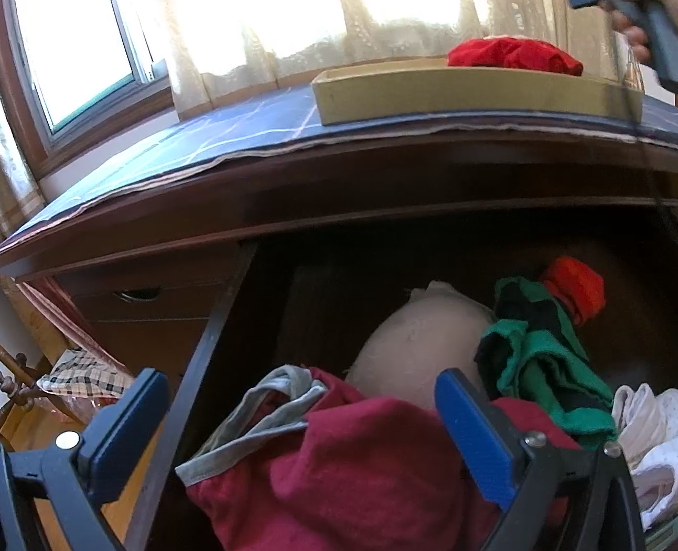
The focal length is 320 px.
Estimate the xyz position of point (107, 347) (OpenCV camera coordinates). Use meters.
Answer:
(-0.376, 0.119, 0.419)

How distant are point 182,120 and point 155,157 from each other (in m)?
0.531

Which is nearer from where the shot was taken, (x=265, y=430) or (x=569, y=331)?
(x=265, y=430)

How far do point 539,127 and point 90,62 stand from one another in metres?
1.228

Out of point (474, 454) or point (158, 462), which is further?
point (158, 462)

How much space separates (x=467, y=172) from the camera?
17.3cm

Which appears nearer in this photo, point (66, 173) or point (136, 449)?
point (136, 449)

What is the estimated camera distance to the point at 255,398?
0.160 metres

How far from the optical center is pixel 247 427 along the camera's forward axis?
0.500 feet

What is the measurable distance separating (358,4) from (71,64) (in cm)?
98.9

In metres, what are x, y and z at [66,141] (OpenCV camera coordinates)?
(-0.976, -0.504, 0.781)

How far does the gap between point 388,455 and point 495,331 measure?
3.43 inches

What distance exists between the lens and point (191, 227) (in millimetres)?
207

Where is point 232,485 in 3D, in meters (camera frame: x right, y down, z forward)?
(-0.045, 0.094, 0.115)

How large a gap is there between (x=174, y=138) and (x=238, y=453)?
0.416 meters

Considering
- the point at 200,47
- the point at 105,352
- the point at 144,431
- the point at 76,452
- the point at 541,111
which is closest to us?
the point at 76,452

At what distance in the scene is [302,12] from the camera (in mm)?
523

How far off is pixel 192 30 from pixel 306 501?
85.1cm

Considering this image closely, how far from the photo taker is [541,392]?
0.445ft

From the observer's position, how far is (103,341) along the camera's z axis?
411 mm

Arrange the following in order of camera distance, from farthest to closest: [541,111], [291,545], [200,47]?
[200,47] > [541,111] > [291,545]

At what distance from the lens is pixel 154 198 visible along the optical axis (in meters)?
0.187

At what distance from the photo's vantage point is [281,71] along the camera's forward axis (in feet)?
2.058
